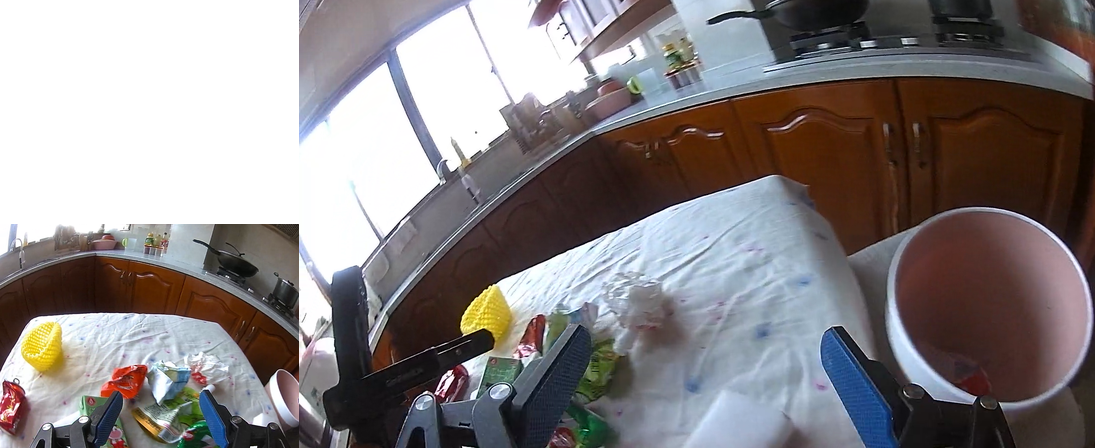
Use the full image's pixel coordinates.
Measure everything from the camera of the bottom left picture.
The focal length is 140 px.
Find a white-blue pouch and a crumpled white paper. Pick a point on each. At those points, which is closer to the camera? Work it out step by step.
White-blue pouch: at (166, 381), depth: about 19.4 cm
Crumpled white paper: at (208, 364), depth: about 23.2 cm
Depths: 19.4 < 23.2
Answer: white-blue pouch
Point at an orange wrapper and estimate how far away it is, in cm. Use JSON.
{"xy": [123, 381], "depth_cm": 19.7}
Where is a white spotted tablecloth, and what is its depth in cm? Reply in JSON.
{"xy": [121, 334], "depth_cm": 32.2}
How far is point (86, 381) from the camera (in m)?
0.22
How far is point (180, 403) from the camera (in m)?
0.21
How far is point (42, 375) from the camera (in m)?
0.20
